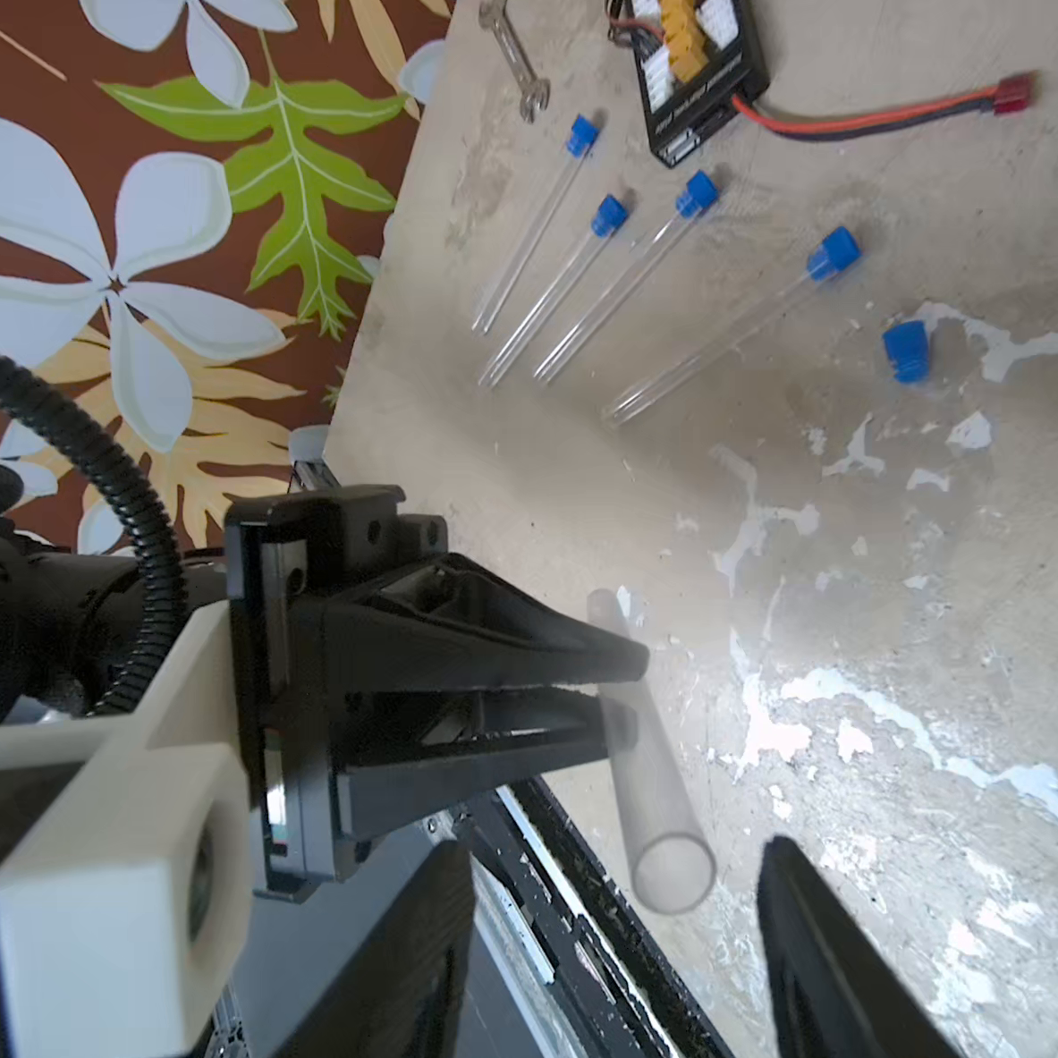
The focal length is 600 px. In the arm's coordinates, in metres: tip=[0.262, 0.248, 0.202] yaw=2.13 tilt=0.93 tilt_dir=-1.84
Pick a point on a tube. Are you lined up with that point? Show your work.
Tube: at (581, 137)
Where the gripper would land if lowered straight down: (669, 852)
Gap right in the picture ≈ -0.181 m
Gap up in the picture ≈ 0.336 m
Picture right, in the arm's axes = (cos(yaw), sin(yaw)) = (cos(2.13), sin(2.13)) = (-0.531, 0.848)
Picture up, in the arm's axes = (-sin(yaw), cos(yaw)) = (-0.848, -0.531)
Move = gap right * picture right + gap up * picture up = -0.181 * (-0.531, 0.848) + 0.336 * (-0.848, -0.531) = (-0.189, -0.332) m
New position = tip + move = (0.262, 0.248) + (-0.189, -0.332) = (0.073, -0.084) m
Length of the move = sqrt((-0.189)^2 + (-0.332)^2) = 0.382 m
Lined up (within 0.02 m)? 0.382 >= 0.02, so no
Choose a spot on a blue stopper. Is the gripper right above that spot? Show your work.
Blue stopper: at (838, 252)
Where the gripper would land if lowered straight down: (669, 852)
Gap right in the picture ≈ -0.021 m (measured parallel to the ground, though from here the point appears right of the landing spot)
Gap up in the picture ≈ 0.194 m
Picture right, in the arm's axes = (cos(yaw), sin(yaw)) = (cos(2.13), sin(2.13)) = (-0.531, 0.848)
Picture up, in the arm's axes = (-sin(yaw), cos(yaw)) = (-0.848, -0.531)
Move = gap right * picture right + gap up * picture up = -0.021 * (-0.531, 0.848) + 0.194 * (-0.848, -0.531) = (-0.153, -0.121) m
New position = tip + move = (0.262, 0.248) + (-0.153, -0.121) = (0.109, 0.127) m
Length of the move = sqrt((-0.153)^2 + (-0.121)^2) = 0.195 m
Lined up (within 0.02 m)? 0.195 >= 0.02, so no
